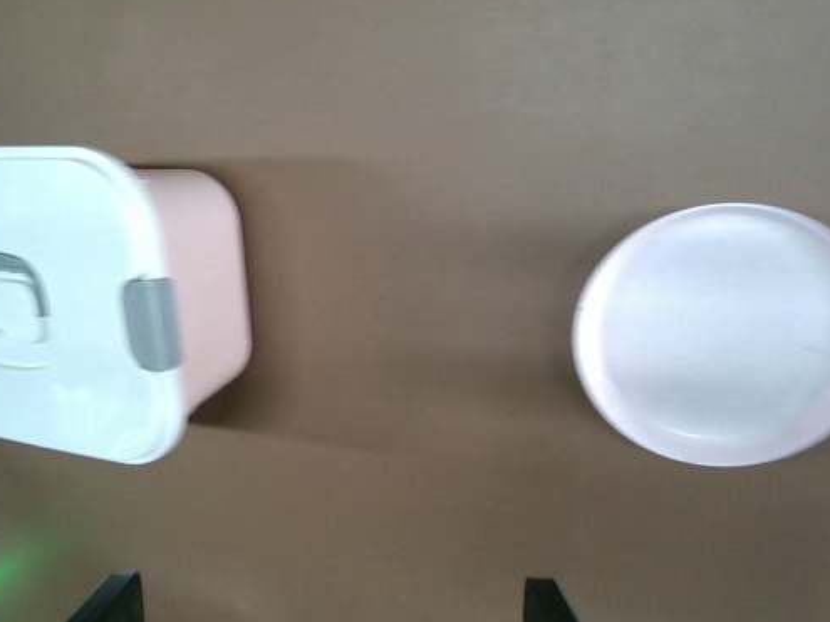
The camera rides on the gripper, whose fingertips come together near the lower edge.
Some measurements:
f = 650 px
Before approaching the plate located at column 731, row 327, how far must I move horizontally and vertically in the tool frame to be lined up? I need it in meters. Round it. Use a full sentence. To line the gripper up with the plate located at column 731, row 327 in its own frame, it should move 0.25 m to the right and 0.05 m up.
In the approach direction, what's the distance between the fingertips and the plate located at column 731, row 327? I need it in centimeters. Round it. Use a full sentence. Projected onto the approach axis, the distance from the fingertips to the plate located at column 731, row 327 comes to 28 cm.
